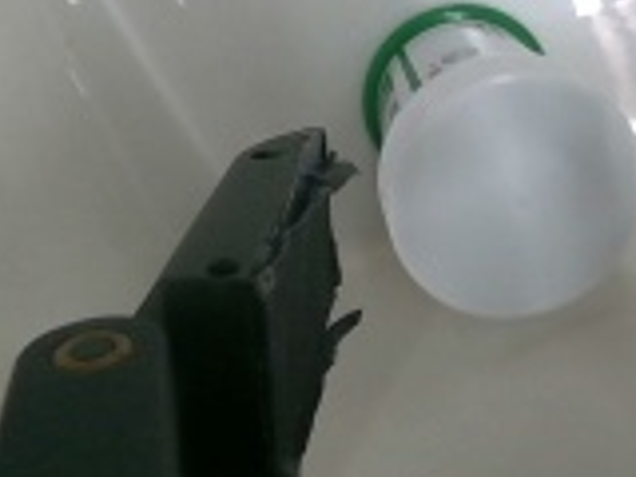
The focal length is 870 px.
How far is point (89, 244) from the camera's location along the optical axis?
191 millimetres

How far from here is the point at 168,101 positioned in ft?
0.58

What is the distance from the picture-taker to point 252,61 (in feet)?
0.57

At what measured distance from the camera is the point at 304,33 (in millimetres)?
172

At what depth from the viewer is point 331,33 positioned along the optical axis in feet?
0.56

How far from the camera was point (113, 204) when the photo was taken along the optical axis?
187 millimetres

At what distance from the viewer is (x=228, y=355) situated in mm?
78

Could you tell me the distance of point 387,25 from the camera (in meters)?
0.17
